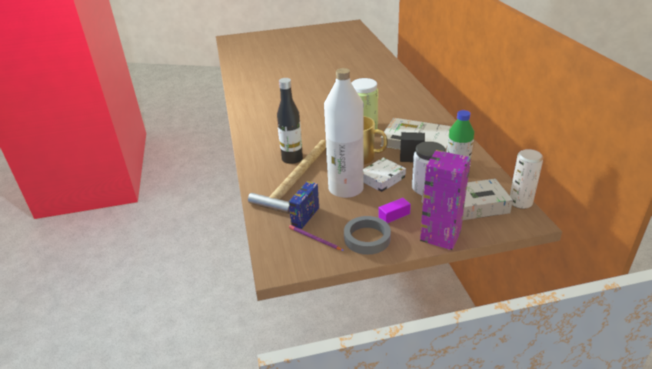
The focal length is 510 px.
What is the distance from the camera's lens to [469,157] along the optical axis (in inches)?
40.16

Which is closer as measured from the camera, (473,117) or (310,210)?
(310,210)

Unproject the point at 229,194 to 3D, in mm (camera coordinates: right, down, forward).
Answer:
(-541, 54, 2873)

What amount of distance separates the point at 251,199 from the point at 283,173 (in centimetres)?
15.5

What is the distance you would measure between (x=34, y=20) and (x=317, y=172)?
65.41 inches

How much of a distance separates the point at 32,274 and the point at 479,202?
7.116 feet

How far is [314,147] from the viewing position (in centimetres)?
146.5

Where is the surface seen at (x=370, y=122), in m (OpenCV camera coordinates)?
(0.119, -0.166, 1.378)

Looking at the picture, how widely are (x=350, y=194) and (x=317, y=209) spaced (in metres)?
0.09

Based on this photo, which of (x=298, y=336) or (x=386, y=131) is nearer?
(x=386, y=131)

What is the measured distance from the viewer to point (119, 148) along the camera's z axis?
8.670 ft

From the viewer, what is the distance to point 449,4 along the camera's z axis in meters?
1.91

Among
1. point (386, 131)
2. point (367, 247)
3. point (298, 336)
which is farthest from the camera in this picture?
point (298, 336)

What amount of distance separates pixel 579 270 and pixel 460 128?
54.6 cm

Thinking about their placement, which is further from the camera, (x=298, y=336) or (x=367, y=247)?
(x=298, y=336)

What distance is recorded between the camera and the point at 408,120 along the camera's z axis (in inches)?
59.52

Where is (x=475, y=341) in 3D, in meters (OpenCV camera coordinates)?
(0.232, 0.244, 0.794)

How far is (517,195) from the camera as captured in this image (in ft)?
3.86

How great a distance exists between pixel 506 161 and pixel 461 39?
19.38 inches

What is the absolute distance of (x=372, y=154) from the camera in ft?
4.53

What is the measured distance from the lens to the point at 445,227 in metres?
1.06

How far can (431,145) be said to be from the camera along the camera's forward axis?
1.22 m

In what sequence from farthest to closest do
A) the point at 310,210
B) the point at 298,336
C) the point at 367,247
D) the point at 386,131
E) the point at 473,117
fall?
the point at 298,336 → the point at 473,117 → the point at 386,131 → the point at 310,210 → the point at 367,247
